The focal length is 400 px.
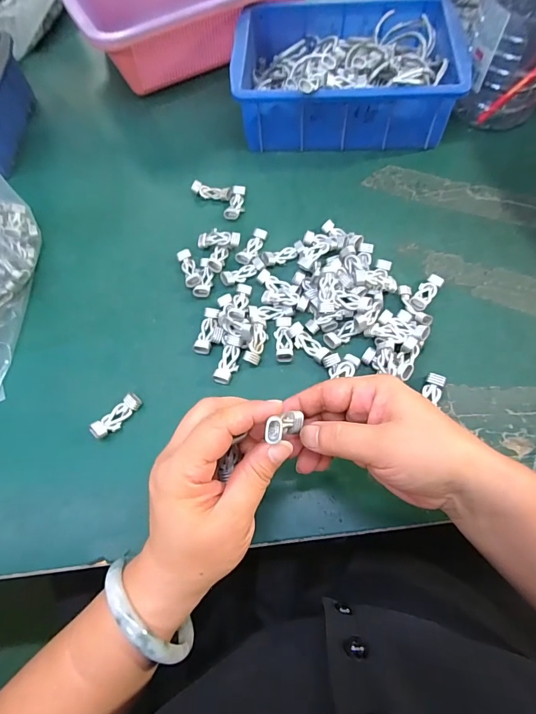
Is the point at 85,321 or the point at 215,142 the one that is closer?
the point at 85,321

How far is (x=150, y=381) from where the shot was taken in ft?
1.16

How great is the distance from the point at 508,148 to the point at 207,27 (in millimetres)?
386

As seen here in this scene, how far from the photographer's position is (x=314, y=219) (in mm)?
421

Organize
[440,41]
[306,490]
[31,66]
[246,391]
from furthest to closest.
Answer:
1. [31,66]
2. [440,41]
3. [246,391]
4. [306,490]

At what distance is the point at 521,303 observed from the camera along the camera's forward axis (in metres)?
0.36

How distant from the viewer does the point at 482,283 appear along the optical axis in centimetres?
37.4

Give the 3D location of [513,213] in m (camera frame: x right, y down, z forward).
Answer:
(0.253, -0.147, 0.406)

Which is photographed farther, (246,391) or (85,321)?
(85,321)

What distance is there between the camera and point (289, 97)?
16.22 inches

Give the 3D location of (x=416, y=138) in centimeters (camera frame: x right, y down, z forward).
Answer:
(16.5, -24.1, 44.0)

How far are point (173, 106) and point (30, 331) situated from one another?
0.34 meters

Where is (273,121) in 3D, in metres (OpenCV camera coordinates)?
(0.006, -0.258, 0.438)

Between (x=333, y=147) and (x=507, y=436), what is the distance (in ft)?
1.17

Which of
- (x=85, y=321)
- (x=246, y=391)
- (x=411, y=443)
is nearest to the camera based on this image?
(x=411, y=443)

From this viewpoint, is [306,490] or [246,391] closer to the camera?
[306,490]

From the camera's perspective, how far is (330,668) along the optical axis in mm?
188

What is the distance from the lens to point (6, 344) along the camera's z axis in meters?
0.37

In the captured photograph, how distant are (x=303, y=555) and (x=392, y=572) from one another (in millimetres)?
75

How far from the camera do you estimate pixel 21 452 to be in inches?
13.09

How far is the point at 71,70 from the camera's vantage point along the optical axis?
1.854 ft

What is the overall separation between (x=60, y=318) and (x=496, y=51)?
20.34 inches

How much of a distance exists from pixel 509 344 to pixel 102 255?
406mm
